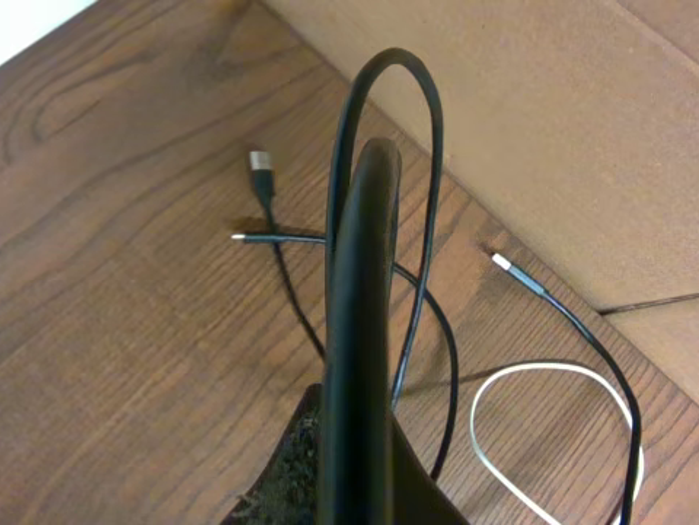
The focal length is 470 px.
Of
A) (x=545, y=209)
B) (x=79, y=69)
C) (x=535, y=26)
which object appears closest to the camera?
(x=535, y=26)

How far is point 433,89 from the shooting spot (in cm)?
27.7

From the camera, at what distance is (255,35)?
34.5cm

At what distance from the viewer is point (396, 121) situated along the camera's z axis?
340 mm

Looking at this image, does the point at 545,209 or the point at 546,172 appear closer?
the point at 546,172

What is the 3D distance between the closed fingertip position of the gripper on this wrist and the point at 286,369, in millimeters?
201

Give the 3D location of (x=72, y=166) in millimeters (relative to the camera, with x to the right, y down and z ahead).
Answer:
(-182, -63, 301)

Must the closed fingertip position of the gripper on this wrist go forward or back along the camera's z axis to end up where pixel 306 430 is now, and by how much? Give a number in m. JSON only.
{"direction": "back", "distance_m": 0.022}

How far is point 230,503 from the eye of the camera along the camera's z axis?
0.877 feet

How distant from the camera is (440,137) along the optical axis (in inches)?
12.32

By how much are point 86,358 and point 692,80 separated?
1.067 feet

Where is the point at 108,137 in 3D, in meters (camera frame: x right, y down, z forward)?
(-0.162, -0.084, 0.310)

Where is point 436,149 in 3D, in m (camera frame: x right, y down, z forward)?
(0.059, -0.077, 0.324)

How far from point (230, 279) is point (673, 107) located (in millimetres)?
242

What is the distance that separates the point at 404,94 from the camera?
0.314 meters

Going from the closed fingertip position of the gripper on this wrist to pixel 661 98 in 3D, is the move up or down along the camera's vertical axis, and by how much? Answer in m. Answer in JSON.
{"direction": "up", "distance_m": 0.100}

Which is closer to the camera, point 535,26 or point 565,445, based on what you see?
point 535,26

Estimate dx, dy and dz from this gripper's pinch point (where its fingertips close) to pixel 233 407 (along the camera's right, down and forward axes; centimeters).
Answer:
(-6.6, 5.2, 18.6)

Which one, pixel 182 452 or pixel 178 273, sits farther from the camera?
pixel 178 273

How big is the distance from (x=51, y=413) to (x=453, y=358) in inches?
9.59

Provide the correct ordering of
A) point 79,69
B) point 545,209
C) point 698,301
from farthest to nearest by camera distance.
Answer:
point 79,69 > point 545,209 > point 698,301

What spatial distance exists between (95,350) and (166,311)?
4.7 cm

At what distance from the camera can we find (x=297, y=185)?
1.052 feet

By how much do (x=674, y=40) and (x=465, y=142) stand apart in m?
0.136

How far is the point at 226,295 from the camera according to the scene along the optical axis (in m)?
0.296

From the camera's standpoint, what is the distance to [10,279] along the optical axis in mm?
279

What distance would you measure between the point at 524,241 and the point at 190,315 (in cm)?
22.9
